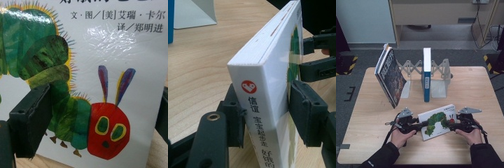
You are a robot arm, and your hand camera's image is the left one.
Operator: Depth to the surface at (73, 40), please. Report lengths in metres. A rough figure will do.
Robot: 0.07 metres
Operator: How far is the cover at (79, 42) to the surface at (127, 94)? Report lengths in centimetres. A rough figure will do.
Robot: 3 centimetres
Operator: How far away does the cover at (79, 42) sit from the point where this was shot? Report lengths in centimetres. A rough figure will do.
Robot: 7 centimetres
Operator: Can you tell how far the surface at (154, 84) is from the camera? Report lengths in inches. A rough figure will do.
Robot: 3 inches
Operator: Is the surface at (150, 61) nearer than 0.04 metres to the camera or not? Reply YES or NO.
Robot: NO
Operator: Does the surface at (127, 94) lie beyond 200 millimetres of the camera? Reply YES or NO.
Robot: NO
